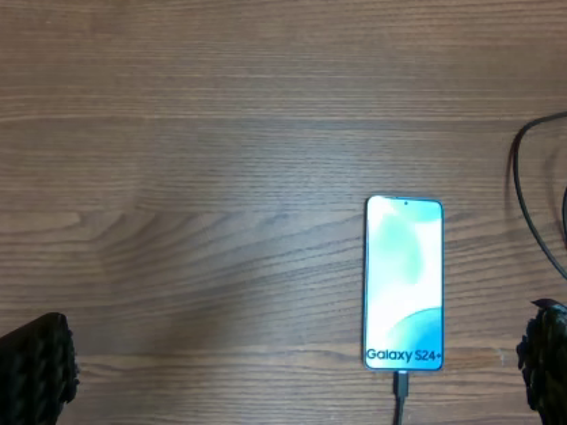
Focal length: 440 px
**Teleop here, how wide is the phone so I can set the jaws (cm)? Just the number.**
7.5

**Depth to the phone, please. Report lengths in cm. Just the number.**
41.1

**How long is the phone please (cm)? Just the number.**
15.8

